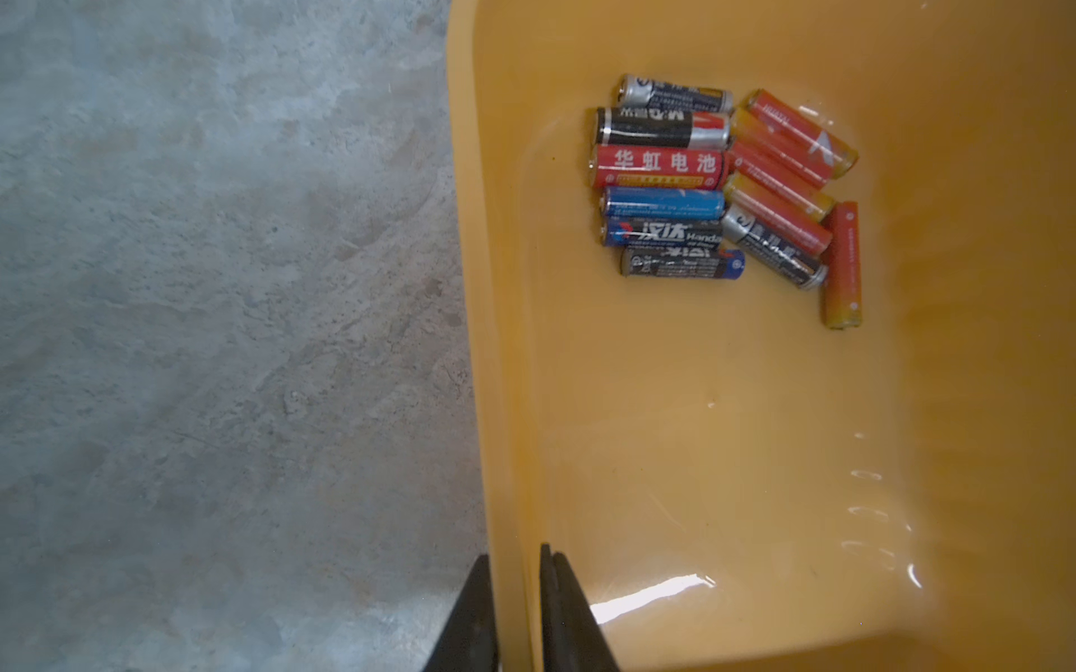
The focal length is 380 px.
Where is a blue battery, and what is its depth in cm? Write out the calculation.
Location: (625, 201)
Endpoints: (599, 201), (724, 205)
Span in the image = √((724 − 599)² + (205 − 201)²) = 125 px
Physical span ≈ 4.8 cm
Distance = focal length × physical span ÷ span in the image = 380 × 4.8 ÷ 125 = 14.6 cm
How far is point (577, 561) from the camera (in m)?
0.13
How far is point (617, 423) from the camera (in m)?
0.14
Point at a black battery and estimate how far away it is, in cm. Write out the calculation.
Location: (745, 229)
Endpoints: (722, 216), (822, 281)
Span in the image = √((822 − 722)² + (281 − 216)²) = 119 px
Physical span ≈ 4.8 cm
Distance = focal length × physical span ÷ span in the image = 380 × 4.8 ÷ 119 = 15.3 cm
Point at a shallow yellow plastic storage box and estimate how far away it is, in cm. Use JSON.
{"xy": [801, 495], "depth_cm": 14.5}
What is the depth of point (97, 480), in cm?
12.2
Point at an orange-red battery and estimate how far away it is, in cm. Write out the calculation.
Location: (622, 166)
Endpoints: (589, 166), (727, 168)
Span in the image = √((727 − 589)² + (168 − 166)²) = 138 px
Physical span ≈ 5.4 cm
Distance = focal length × physical span ÷ span in the image = 380 × 5.4 ÷ 138 = 14.9 cm
